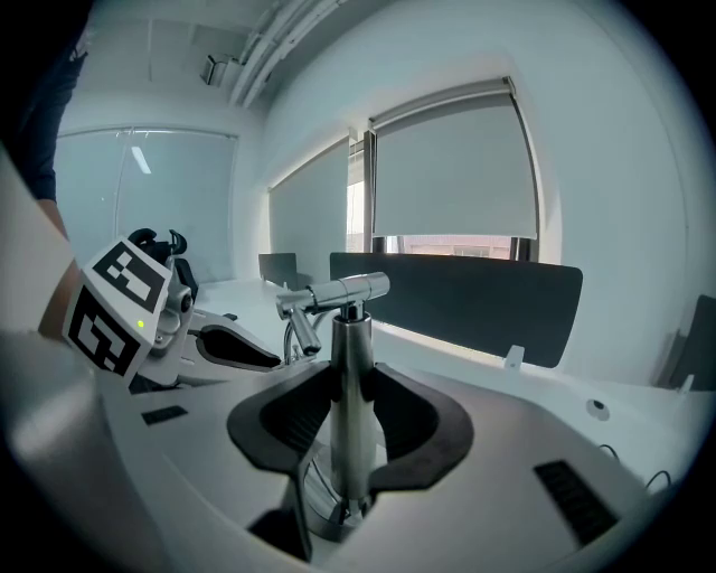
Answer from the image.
(1) I want to know how far the upright post at (351,368) is from pixel (286,285). I need it in m. Return JSON.
Solution: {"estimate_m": 1.139}
(2) Distance of pixel (260,158) relative to pixel (449,313), in m? Return JSON.
Solution: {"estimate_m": 2.242}
(3) The upright post at (351,368) and pixel (286,285): which one is nearer to the camera? Return JSON.
Solution: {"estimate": "upright post at (351,368)"}
(4) distance from camera to pixel (280,343), in m? Return JSON.
Solution: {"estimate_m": 0.465}
(5) For pixel (260,158) and pixel (449,313), which is farther from the camera? Return JSON.
Solution: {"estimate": "pixel (260,158)"}
(6) Which of pixel (399,288) or pixel (239,187) is the shorter distance from the camera? Return JSON.
Solution: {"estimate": "pixel (399,288)"}
